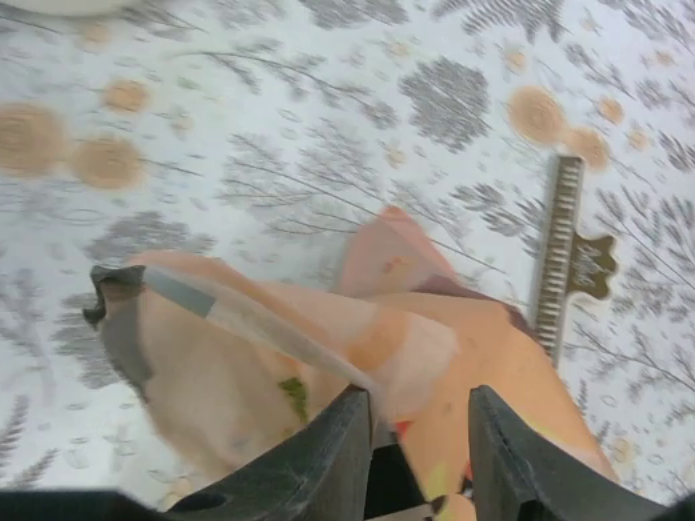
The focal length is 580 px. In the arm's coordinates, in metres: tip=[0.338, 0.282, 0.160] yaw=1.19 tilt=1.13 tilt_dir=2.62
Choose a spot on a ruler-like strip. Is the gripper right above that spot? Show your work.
Ruler-like strip: pixel (568, 169)
Going straight down, the gripper lands at: (339, 429)
Offset right in the picture ≈ 0.137 m
Offset up in the picture ≈ 0.159 m
Picture right, in the arm's axes = (cos(yaw), sin(yaw)) = (cos(1.19), sin(1.19)) = (0.372, 0.928)
Picture up, in the arm's axes = (-sin(yaw), cos(yaw)) = (-0.928, 0.372)
Move = offset right × picture right + offset up × picture up = 0.137 × (0.372, 0.928) + 0.159 × (-0.928, 0.372) = (-0.097, 0.186) m
Target = tip + move = (0.338, 0.282) + (-0.097, 0.186) = (0.241, 0.468) m
Length of the move = √((-0.097)² + 0.186²) = 0.210 m
Lined up (within 0.02 m)? 0.210 ≥ 0.02, so no
